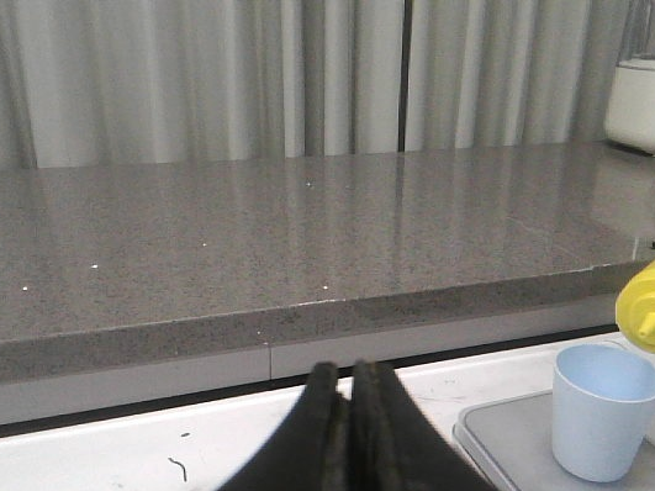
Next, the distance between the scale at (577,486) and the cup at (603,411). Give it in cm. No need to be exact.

7

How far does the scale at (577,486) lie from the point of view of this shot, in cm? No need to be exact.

45

